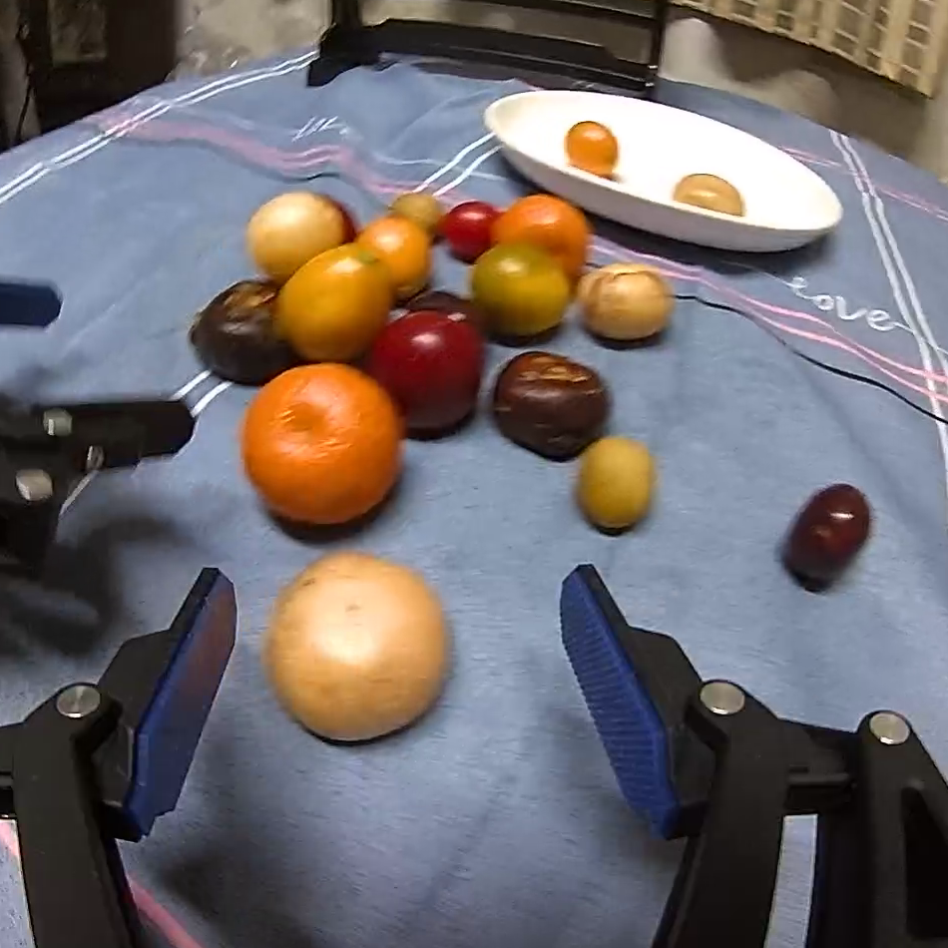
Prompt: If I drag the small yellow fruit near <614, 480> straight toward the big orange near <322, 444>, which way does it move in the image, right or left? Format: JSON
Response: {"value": "left"}

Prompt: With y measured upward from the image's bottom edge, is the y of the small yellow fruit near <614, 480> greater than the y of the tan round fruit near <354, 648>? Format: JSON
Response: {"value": "yes"}

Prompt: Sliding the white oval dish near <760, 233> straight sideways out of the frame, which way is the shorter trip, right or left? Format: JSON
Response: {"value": "right"}

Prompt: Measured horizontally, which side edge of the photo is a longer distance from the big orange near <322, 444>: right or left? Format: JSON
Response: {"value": "right"}

